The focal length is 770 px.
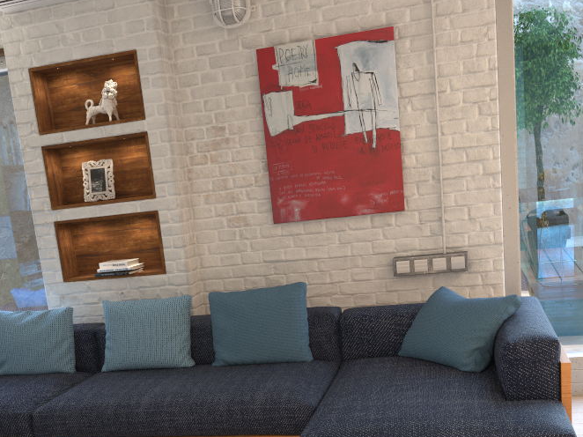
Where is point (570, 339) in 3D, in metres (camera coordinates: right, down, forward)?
(1.55, 0.68, 4.35)

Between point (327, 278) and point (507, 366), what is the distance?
1.57m

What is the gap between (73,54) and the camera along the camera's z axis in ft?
14.9

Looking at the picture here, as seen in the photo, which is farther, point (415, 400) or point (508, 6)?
point (508, 6)

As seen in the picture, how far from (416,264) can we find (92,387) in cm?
188

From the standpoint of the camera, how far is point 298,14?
4.45m

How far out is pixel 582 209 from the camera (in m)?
4.30

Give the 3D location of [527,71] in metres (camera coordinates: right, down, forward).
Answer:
(1.22, -0.74, 4.32)

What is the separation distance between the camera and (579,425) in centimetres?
382

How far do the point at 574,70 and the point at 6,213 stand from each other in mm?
3466

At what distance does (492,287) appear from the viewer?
432 centimetres

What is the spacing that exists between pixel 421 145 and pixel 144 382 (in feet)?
6.41

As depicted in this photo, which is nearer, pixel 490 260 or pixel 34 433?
pixel 34 433

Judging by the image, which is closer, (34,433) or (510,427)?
(510,427)

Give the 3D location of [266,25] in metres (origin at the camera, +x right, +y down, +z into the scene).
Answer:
(-0.15, -1.03, 4.48)

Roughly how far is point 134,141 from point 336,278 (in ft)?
4.78

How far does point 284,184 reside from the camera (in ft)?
14.7

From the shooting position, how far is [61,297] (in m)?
4.68

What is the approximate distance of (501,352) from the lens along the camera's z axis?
3.15 meters

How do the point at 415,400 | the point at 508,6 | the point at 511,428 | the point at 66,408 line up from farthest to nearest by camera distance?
the point at 508,6 → the point at 66,408 → the point at 415,400 → the point at 511,428

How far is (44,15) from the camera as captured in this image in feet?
15.0

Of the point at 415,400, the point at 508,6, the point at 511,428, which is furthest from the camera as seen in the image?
the point at 508,6

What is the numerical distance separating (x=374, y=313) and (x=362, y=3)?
64.4 inches
